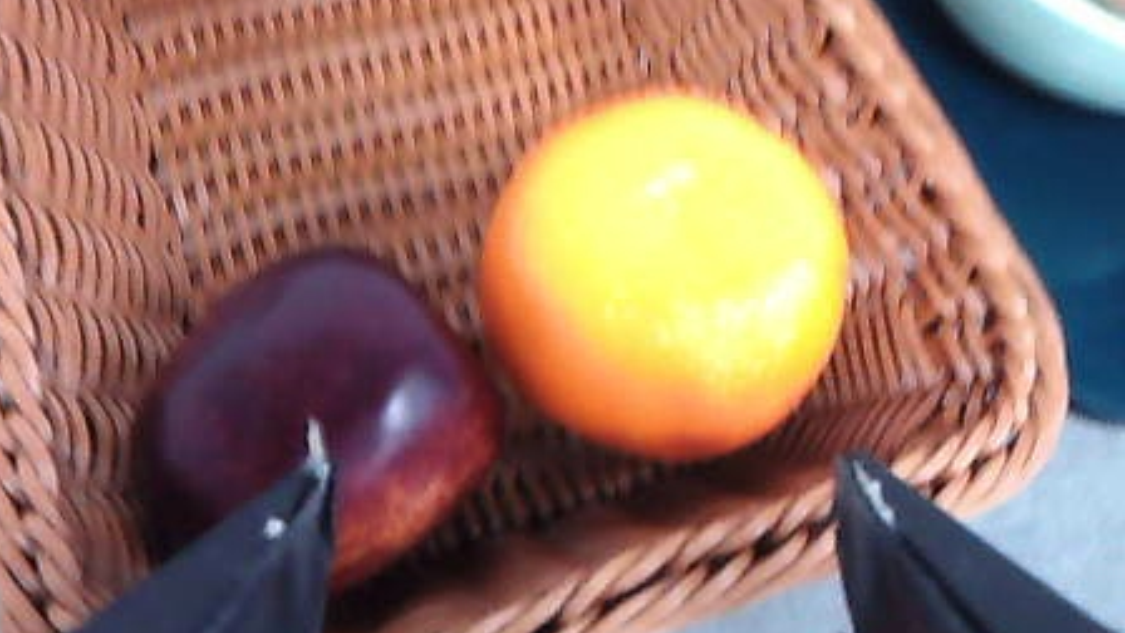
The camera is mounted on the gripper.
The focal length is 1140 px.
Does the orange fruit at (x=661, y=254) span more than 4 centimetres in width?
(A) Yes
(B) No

(A)

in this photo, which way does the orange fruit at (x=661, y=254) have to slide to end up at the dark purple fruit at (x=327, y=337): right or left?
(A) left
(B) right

(A)

